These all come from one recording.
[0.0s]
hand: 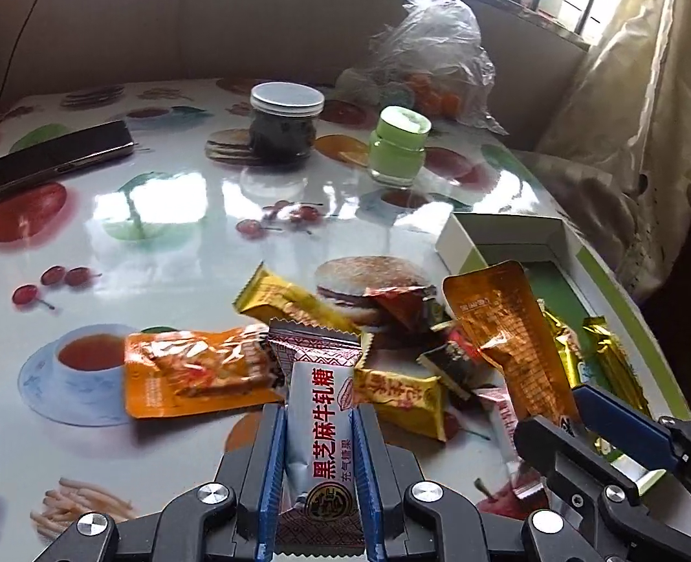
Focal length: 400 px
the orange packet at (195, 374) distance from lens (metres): 0.195
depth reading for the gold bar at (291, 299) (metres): 0.218
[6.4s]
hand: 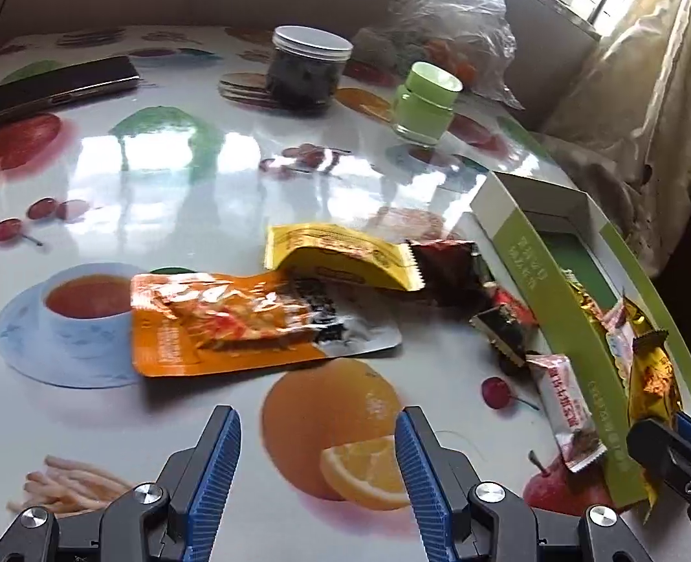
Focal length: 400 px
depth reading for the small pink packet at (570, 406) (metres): 0.186
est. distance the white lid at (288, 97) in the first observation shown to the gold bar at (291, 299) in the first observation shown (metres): 0.221
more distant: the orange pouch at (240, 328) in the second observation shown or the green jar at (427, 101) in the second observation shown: green jar
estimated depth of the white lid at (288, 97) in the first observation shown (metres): 0.342
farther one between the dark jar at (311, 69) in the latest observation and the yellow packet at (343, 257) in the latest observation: dark jar
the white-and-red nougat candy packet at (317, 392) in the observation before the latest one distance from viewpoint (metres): 0.115
